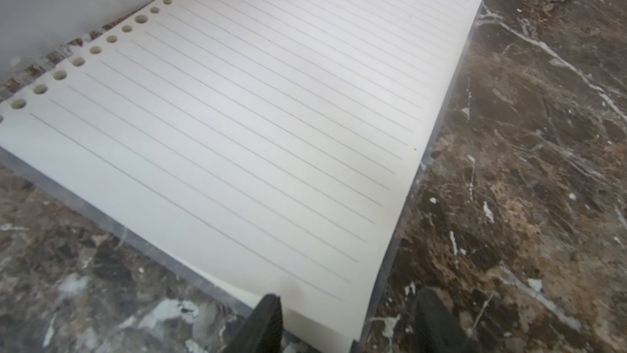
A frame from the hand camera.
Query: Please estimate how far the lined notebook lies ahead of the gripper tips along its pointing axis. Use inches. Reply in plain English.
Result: The lined notebook is 2.7 inches ahead.
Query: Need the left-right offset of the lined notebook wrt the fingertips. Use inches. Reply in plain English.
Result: Approximately 2.2 inches left.
